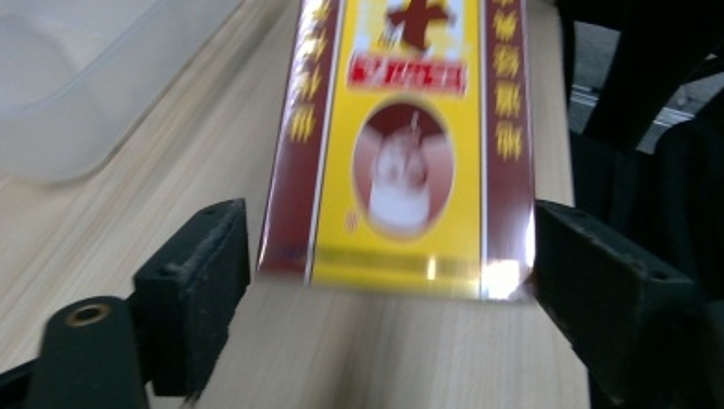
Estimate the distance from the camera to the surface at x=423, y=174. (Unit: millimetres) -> ~108 millimetres
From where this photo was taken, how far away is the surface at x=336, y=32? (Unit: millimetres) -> ~109 millimetres
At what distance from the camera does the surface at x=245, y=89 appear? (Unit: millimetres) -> ~232 millimetres
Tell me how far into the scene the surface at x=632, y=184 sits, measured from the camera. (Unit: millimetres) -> ~307 millimetres
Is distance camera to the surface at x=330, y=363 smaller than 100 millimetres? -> No
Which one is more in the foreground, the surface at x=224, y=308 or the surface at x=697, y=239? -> The surface at x=224, y=308
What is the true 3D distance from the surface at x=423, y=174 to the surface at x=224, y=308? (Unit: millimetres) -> ~59 millimetres
